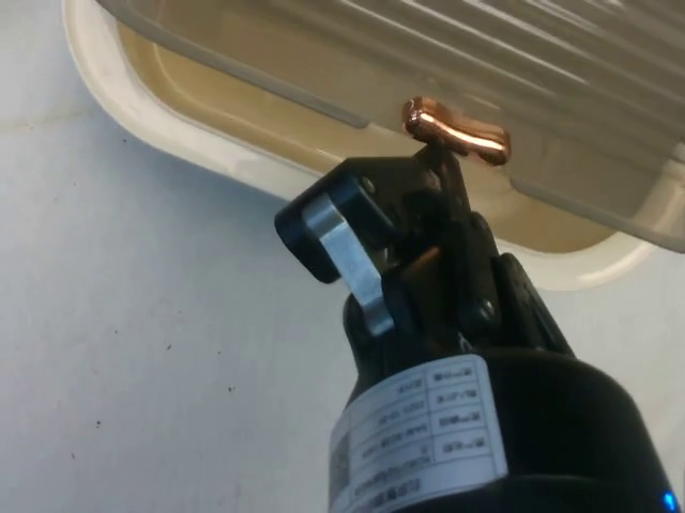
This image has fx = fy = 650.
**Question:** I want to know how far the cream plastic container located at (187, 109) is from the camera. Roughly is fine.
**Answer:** around 424mm

